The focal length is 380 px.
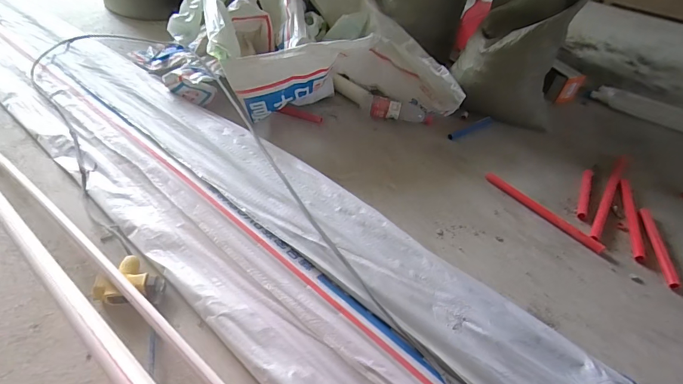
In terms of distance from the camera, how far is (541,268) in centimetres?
79.6

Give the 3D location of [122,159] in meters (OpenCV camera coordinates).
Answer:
(-0.538, -0.080, 0.942)

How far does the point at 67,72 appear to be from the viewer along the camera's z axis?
1201mm

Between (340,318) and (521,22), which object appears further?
(521,22)

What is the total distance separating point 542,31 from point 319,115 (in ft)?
2.130

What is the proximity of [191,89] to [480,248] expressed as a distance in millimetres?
886

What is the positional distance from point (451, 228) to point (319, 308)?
1.228 feet

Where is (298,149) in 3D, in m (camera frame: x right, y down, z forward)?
(-0.119, -0.118, 1.070)

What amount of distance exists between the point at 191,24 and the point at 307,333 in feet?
3.480

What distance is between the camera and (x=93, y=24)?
1.619 m

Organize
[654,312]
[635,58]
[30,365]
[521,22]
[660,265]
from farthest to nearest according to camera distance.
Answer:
[635,58] > [521,22] > [660,265] > [654,312] > [30,365]

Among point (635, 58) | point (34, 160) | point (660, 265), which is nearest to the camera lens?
point (660, 265)

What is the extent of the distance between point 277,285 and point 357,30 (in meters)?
1.005

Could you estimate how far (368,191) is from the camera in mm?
953

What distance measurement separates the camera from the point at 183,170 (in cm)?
88.3

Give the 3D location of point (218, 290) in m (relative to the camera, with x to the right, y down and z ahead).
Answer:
(-0.222, 0.177, 0.689)

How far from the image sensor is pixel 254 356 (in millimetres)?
603

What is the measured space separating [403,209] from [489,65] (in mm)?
532

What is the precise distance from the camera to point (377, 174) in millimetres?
1009

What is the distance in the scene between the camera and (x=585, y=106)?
1433 millimetres

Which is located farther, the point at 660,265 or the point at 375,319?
the point at 660,265

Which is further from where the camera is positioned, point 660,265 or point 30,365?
point 660,265

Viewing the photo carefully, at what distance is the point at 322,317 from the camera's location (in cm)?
64.7
